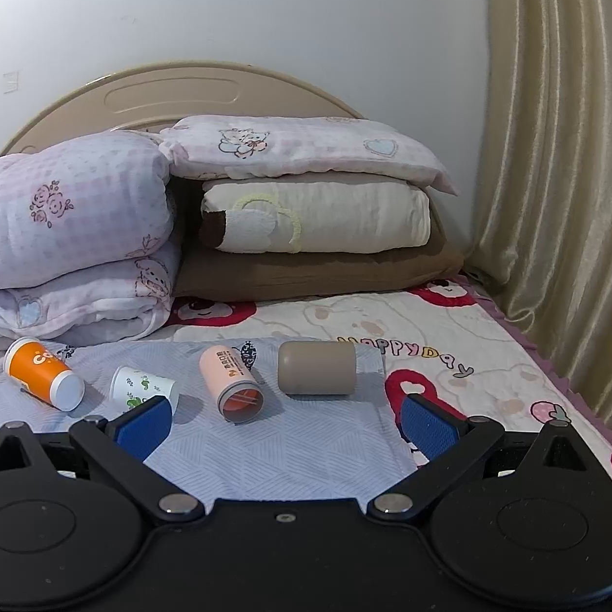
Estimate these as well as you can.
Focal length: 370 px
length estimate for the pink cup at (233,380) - 4 inches
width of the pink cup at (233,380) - 2 inches
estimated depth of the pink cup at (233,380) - 17 inches
